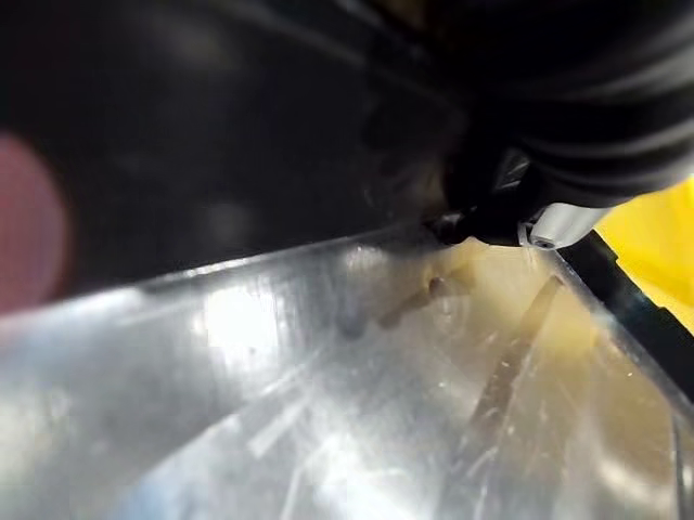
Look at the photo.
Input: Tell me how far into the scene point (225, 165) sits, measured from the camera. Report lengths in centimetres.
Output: 5.7 cm.
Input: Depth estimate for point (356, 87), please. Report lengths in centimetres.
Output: 6.2 cm.
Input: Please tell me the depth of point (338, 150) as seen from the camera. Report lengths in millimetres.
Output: 70 mm.
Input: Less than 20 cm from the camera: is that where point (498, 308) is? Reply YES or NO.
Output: YES.
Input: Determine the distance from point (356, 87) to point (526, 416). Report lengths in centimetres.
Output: 10.6 cm.
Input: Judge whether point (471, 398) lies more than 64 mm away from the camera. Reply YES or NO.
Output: YES.
